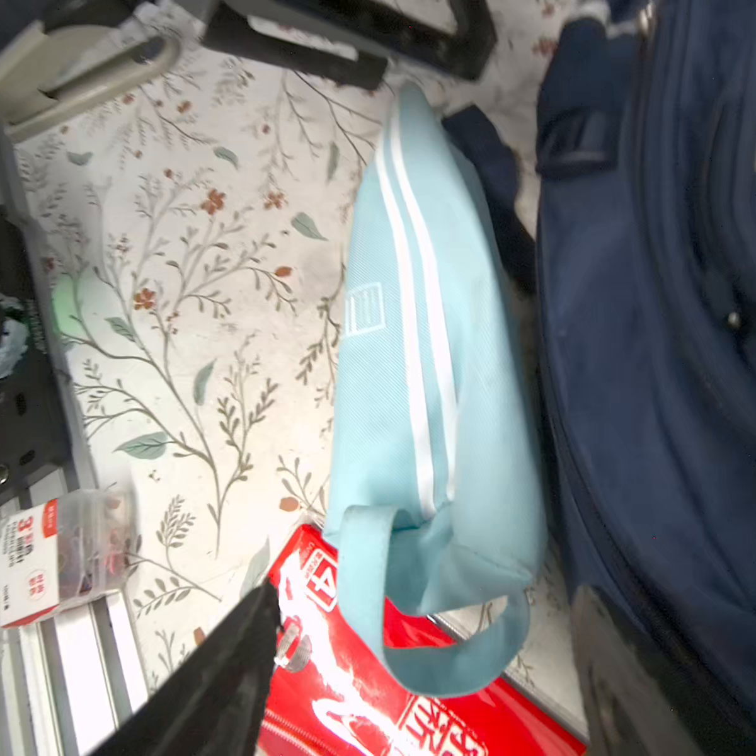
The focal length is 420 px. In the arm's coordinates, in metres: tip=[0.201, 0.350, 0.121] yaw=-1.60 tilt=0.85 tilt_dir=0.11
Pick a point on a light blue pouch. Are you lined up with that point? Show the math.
Light blue pouch: at (435, 528)
Going straight down, the gripper lands at: (448, 588)
Offset right in the picture ≈ -0.007 m
Offset up in the picture ≈ 0.018 m
Picture right, in the arm's axes = (cos(yaw), sin(yaw)) = (cos(-1.60), sin(-1.60)) = (-0.029, -1.000)
Picture up, in the arm's axes = (-sin(yaw), cos(yaw)) = (1.000, -0.029)
Move = offset right × picture right + offset up × picture up = -0.007 × (-0.029, -1.000) + 0.018 × (1.000, -0.029) = (0.018, 0.006) m
Target = tip + move = (0.201, 0.350) + (0.018, 0.006) = (0.219, 0.356) m
Length of the move = √(0.018² + 0.006²) = 0.019 m
Lined up (within 0.02 m)? 0.019 < 0.02, so yes
